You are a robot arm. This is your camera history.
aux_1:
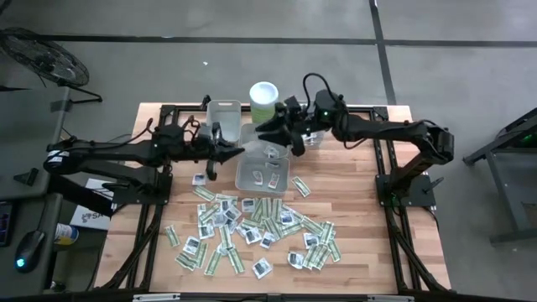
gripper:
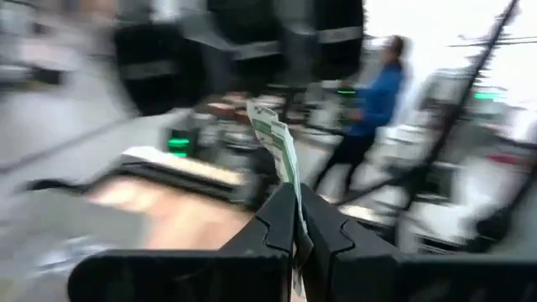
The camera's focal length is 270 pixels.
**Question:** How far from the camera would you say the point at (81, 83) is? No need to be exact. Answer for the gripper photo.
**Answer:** ~3.9 m

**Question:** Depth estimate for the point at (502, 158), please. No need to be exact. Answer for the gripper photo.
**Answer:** ~3.4 m

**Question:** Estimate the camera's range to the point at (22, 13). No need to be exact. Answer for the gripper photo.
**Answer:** ~3.2 m

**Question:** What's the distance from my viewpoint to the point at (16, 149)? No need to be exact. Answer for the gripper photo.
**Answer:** ~2.1 m

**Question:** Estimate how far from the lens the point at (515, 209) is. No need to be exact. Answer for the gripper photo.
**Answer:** ~0.7 m

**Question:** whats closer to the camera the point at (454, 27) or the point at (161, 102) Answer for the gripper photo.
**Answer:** the point at (161, 102)

